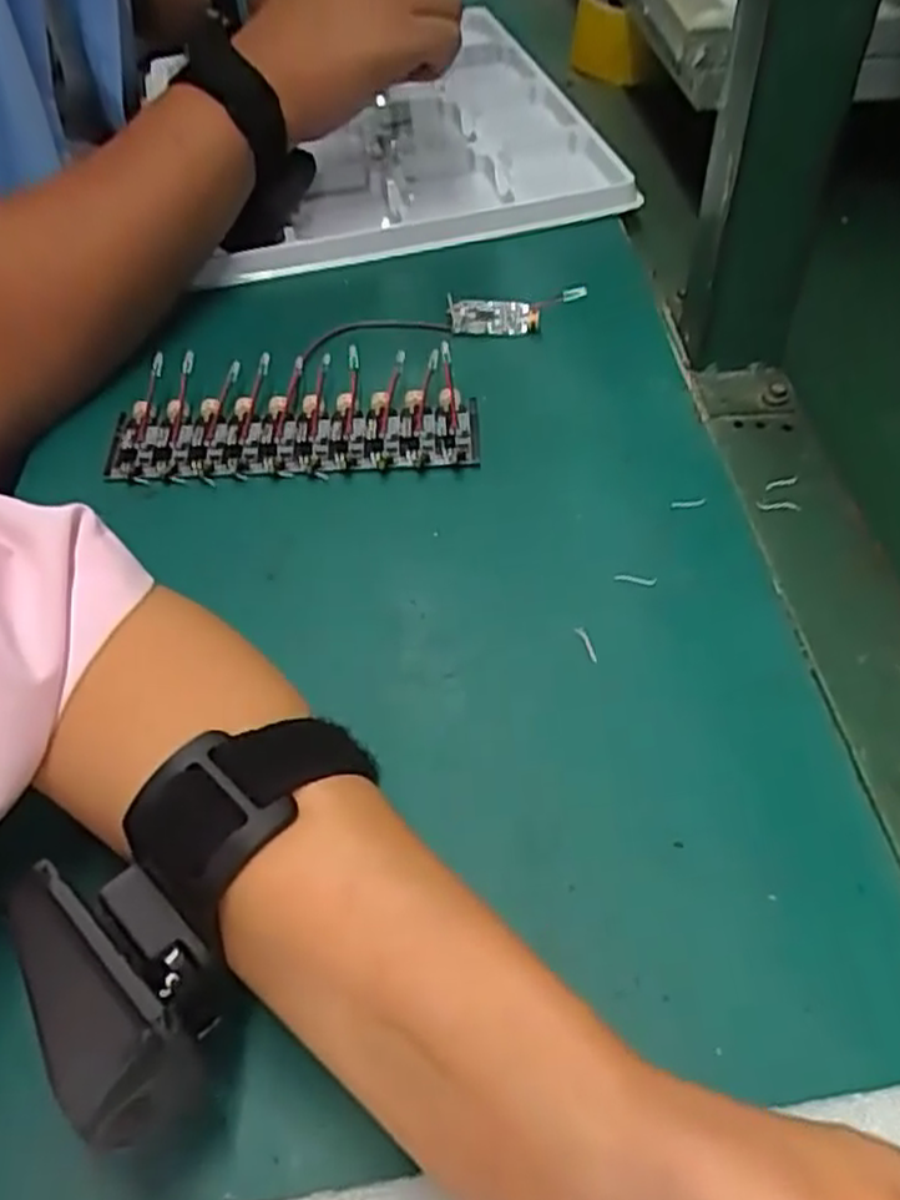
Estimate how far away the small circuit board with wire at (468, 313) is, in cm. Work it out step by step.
Edge pixels: (312, 343), (585, 297)
Actual size: about 13.9 cm
Size in the image = sqrt((585 - 312)^2 + (343 - 297)^2) = 277 px
Focal length: about 900 px
Depth = focal length * actual size / size in the image = 900 * 13.9 / 277 = 45.2 cm
